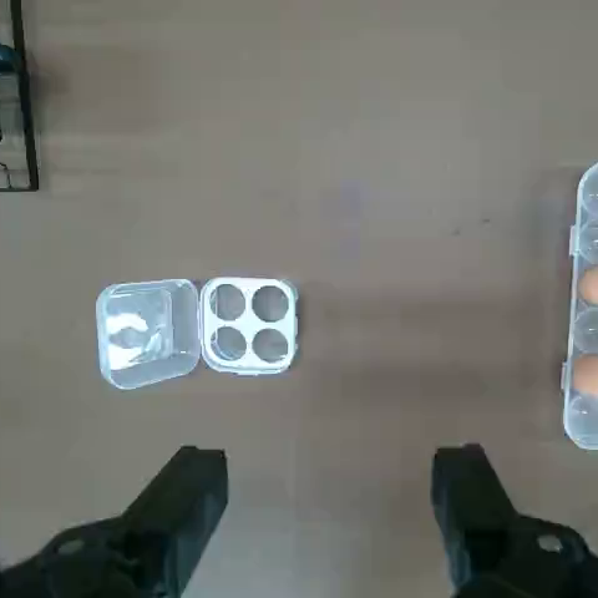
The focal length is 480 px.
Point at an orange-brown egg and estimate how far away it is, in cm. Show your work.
Location: (593, 373)
Edge pixels: (590, 393), (596, 355)
Span in the image = √((596 - 590)² + (393 - 355)²) = 38 px
Real span ≈ 4.0 cm
Depth = focal length × real span / span in the image = 480 × 4.0 / 38 = 50.5 cm
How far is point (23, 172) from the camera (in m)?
0.54
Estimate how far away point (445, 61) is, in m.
0.50
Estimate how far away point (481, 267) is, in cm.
52.8
